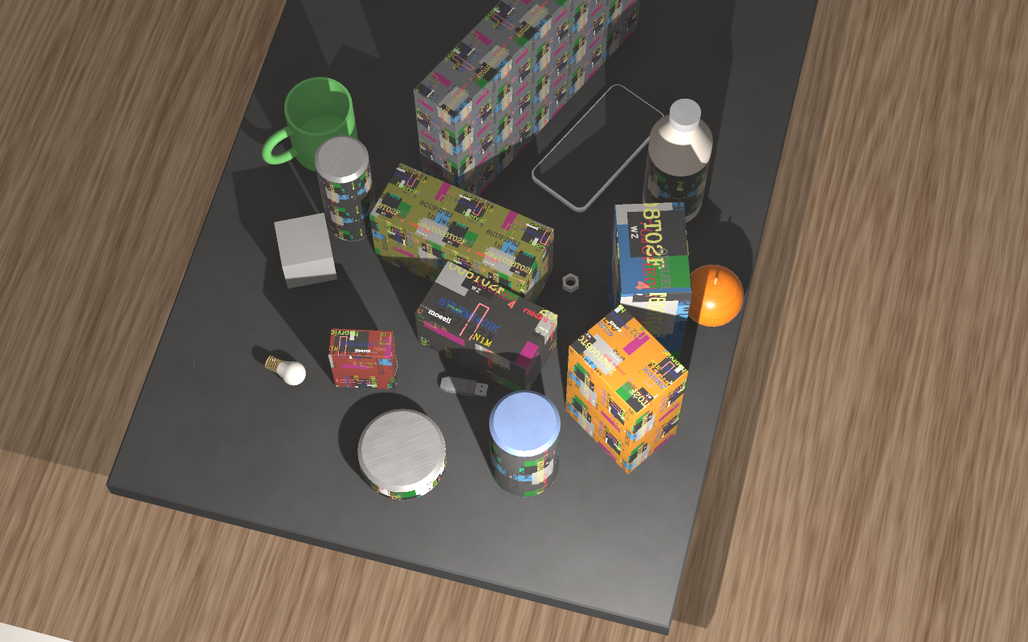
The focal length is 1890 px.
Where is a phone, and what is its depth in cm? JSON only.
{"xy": [597, 148], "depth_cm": 199.1}
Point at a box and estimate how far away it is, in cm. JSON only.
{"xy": [651, 269], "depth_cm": 174.4}
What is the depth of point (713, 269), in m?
1.88
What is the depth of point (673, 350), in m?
1.85
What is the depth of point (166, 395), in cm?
188.7
